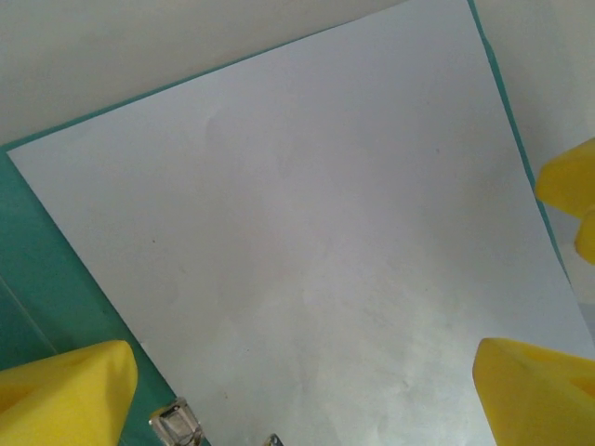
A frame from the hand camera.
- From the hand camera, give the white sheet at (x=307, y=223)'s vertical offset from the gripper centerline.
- up 15 mm
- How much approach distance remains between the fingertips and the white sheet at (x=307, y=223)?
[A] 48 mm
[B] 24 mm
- A
